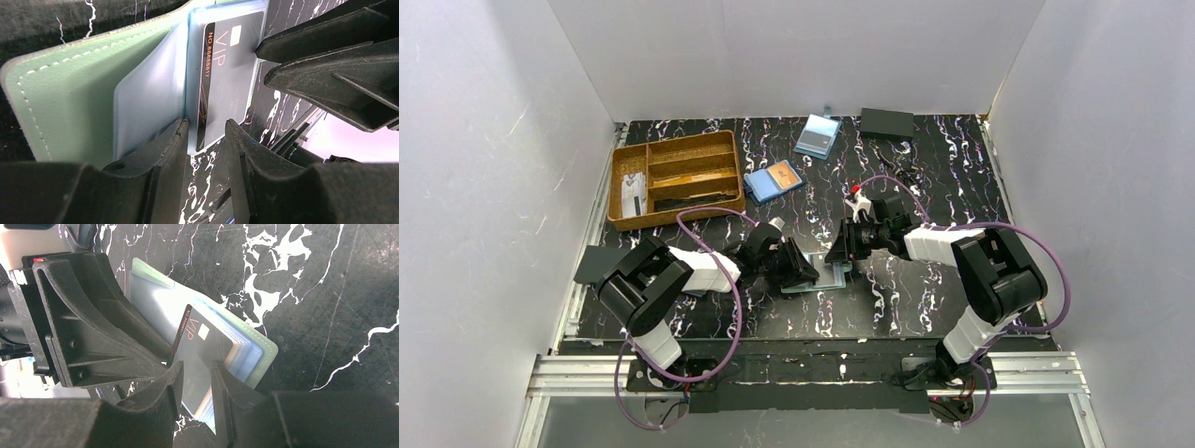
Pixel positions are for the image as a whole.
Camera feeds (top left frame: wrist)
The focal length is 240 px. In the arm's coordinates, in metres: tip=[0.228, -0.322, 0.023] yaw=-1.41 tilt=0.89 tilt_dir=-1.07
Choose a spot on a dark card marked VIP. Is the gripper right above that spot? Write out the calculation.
Dark card marked VIP: at (230, 76)
Where the gripper would land: (204, 122)
Offset right in the image ≈ 0.021 m
Offset up in the image ≈ 0.025 m
Image right, in the arm's axes = (cos(yaw), sin(yaw)) = (cos(-1.41), sin(-1.41)) = (0.160, -0.987)
Image up, in the arm's axes = (-sin(yaw), cos(yaw)) = (0.987, 0.160)
Move = offset right × image right + offset up × image up = 0.021 × (0.160, -0.987) + 0.025 × (0.987, 0.160) = (0.028, -0.017) m
Goal = tip + move = (0.228, -0.322) + (0.028, -0.017) = (0.256, -0.339) m
Distance to move = √(0.028² + (-0.017)²) = 0.033 m
Lined up (within 0.02 m)? 0.033 ≥ 0.02, so no
